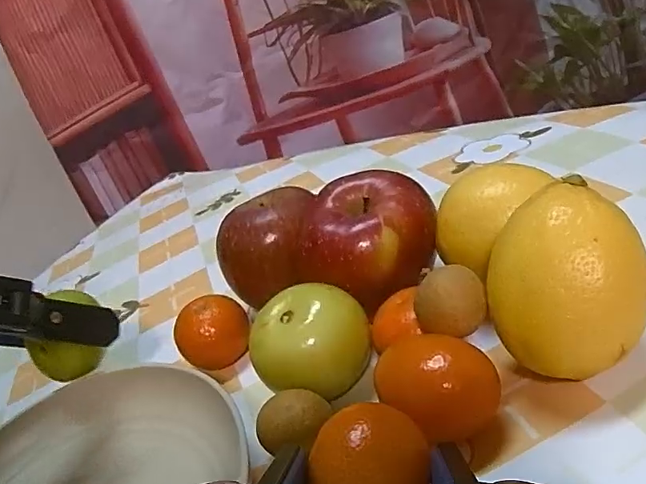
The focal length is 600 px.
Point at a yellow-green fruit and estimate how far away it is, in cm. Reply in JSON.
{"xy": [310, 336], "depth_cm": 21.3}
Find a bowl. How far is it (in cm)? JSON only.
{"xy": [107, 441], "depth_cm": 24.6}
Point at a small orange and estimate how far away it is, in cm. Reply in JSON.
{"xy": [369, 471], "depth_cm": 13.0}
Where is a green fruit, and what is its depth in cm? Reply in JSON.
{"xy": [65, 357], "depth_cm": 25.9}
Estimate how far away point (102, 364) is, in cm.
33.4
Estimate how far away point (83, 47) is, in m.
0.750
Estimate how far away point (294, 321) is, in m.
0.217
